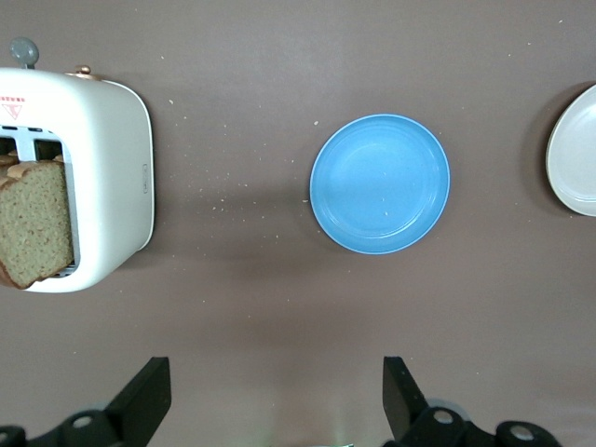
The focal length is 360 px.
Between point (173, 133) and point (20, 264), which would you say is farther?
point (173, 133)

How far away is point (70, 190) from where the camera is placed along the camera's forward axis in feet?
1.160

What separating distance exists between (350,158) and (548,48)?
0.304 meters

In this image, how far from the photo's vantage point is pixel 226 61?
469 mm

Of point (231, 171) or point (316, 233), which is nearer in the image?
point (231, 171)

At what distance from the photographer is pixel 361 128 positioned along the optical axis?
1.622ft

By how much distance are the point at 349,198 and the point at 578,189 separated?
34.2cm

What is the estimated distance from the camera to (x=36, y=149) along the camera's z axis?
34.4cm

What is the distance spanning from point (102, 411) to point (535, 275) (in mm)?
648

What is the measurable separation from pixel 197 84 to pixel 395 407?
46.1cm

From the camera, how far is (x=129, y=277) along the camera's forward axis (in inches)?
21.58

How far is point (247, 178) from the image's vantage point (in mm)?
514

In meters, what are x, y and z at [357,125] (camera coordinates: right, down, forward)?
(0.076, -0.139, 0.490)

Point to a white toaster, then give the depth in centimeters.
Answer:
(107, 168), 36.5 centimeters

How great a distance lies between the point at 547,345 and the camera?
624mm

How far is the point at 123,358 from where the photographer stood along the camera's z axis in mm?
588

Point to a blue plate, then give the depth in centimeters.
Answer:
(379, 183), 52.1 centimeters

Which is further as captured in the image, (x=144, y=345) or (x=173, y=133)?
(x=144, y=345)

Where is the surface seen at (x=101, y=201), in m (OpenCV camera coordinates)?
(-0.202, -0.026, 0.363)
